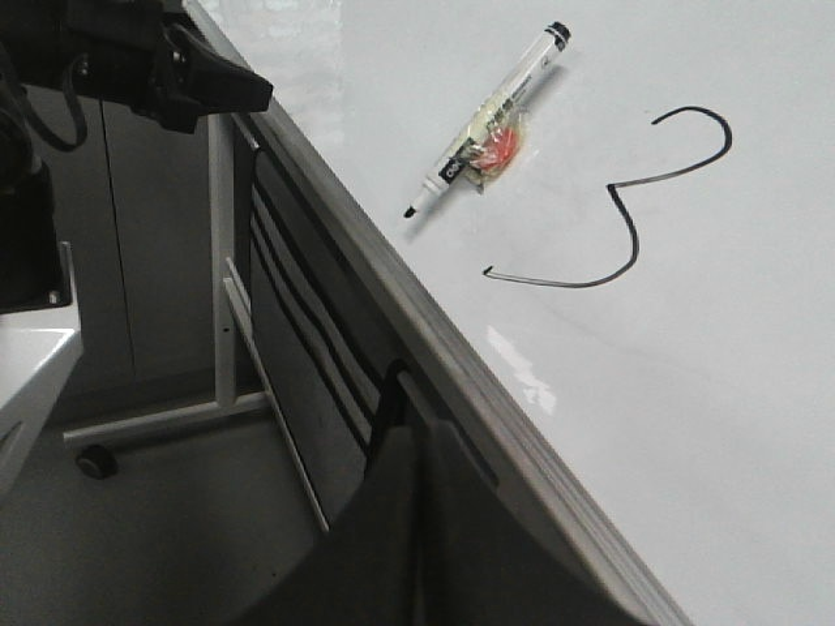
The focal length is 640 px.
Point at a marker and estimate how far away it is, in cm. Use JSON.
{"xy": [531, 68], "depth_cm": 36.4}
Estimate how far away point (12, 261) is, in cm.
40.3
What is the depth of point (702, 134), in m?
0.308
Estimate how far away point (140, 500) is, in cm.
125.3
